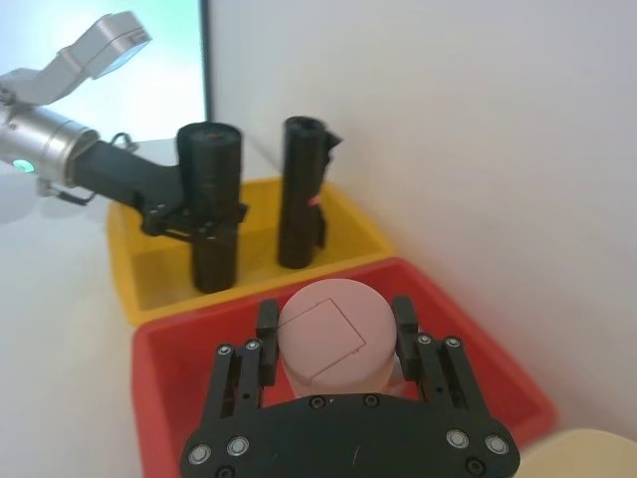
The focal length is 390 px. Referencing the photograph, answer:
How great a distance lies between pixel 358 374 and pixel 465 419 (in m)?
0.047

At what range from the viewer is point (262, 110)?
66.3cm

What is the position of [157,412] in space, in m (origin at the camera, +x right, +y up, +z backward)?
(-0.094, -0.101, -0.225)

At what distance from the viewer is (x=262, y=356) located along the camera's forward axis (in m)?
0.148

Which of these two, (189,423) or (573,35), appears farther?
(189,423)

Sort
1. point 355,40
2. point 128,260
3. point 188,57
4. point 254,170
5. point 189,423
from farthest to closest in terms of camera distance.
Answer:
point 188,57 > point 254,170 > point 355,40 > point 128,260 > point 189,423

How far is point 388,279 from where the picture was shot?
362mm

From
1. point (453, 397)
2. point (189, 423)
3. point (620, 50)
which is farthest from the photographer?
point (189, 423)

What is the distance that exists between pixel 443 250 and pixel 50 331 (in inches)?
14.26

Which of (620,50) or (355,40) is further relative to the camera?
(355,40)

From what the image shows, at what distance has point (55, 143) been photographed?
31.0cm

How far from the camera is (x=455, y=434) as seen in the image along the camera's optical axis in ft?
0.342

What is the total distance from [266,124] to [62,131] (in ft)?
1.246

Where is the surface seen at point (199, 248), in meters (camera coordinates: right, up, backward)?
(-0.109, -0.009, -0.353)

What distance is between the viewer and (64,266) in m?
0.402

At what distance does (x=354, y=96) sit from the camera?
445mm

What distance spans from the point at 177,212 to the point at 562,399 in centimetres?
34.0

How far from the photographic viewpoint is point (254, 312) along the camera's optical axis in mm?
304

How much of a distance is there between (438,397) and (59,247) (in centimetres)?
44.0

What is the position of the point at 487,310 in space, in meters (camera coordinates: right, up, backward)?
(0.146, -0.063, -0.341)

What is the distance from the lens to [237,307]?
0.966 ft

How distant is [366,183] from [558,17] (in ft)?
0.797

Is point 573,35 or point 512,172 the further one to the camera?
point 512,172
